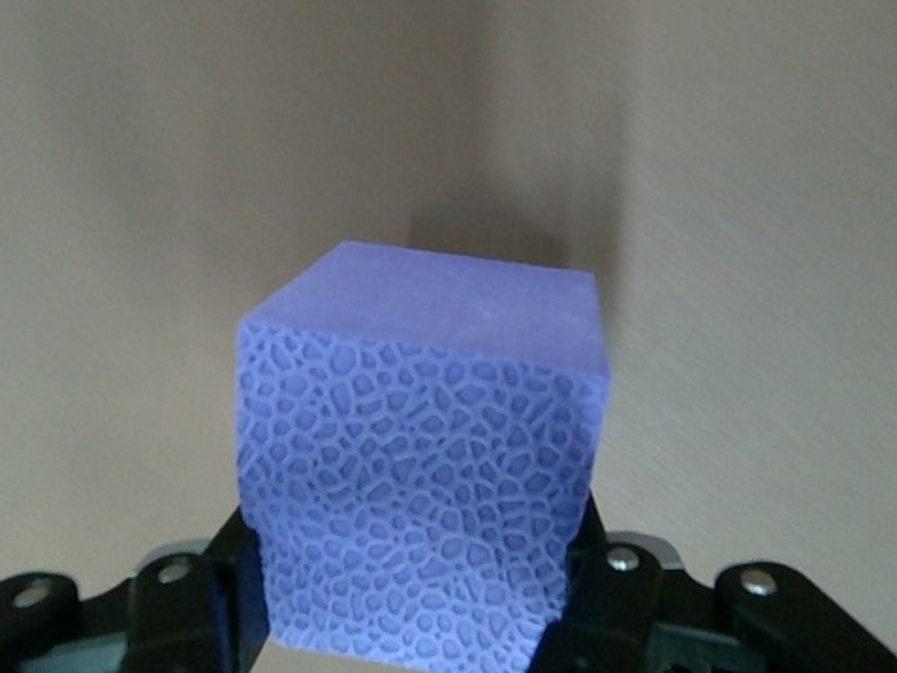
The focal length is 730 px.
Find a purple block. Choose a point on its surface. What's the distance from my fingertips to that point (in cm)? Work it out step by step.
Where the fingertips would meet: at (423, 493), depth ≈ 16.4 cm
Purple block: at (422, 393), depth ≈ 11.3 cm
Ahead = object depth − fingertip depth = 11.3 − 16.4 = -5.1 cm
Right of the fingertips ≈ 0.3 cm
Down from the fingertips ≈ -3.4 cm
Distance = √(ahead² + right² + down²) = √((-5.1)² + 0.3² + (-3.4)²) = 6.1 cm
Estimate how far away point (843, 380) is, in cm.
18.7
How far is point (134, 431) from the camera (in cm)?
20.1
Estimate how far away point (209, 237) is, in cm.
18.9
